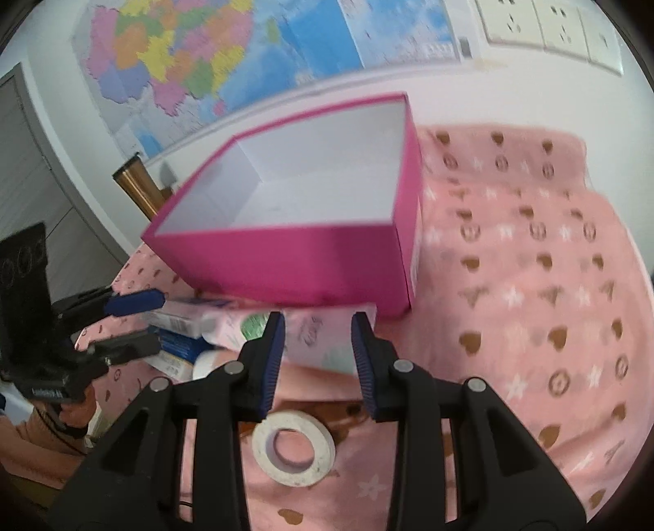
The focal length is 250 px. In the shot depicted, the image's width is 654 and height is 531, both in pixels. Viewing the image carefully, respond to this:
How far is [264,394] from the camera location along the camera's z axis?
0.230ft

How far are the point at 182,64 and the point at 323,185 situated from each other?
374 mm

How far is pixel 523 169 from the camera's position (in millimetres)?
245

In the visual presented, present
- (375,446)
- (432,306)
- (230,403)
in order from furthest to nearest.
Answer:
(432,306) → (375,446) → (230,403)

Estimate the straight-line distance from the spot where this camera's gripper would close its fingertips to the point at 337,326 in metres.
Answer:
0.035

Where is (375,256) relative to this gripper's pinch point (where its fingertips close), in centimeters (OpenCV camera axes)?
(3.1, -3.7, 1.0)

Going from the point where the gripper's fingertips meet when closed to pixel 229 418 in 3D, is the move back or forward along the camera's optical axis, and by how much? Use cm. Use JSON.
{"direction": "back", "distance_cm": 7.4}

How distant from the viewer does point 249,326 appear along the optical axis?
0.588 feet

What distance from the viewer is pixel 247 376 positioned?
0.075 m

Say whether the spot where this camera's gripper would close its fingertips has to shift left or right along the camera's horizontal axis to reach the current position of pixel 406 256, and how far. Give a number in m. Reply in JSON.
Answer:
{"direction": "right", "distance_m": 0.053}

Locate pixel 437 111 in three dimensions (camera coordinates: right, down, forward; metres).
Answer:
(0.164, -0.199, 0.272)

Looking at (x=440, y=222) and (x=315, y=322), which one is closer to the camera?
(x=315, y=322)

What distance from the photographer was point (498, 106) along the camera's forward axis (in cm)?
22.4

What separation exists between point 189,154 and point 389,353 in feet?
1.975

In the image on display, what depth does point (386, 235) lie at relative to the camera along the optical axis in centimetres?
12.3

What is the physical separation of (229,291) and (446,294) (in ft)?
0.728

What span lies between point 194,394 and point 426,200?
0.291m

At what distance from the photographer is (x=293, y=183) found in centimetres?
39.6

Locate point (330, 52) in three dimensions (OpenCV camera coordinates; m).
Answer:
(0.018, -0.281, 0.258)

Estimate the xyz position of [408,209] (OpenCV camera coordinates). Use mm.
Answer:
(59, -32, 155)

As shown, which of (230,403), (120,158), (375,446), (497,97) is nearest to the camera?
(230,403)

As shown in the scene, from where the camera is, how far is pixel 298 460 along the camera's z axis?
0.136 meters

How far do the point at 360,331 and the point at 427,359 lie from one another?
9.6cm

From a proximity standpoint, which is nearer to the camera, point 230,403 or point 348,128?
point 230,403

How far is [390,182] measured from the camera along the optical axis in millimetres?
310

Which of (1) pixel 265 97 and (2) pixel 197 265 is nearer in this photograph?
(2) pixel 197 265

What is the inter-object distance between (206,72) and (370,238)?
43.9 centimetres
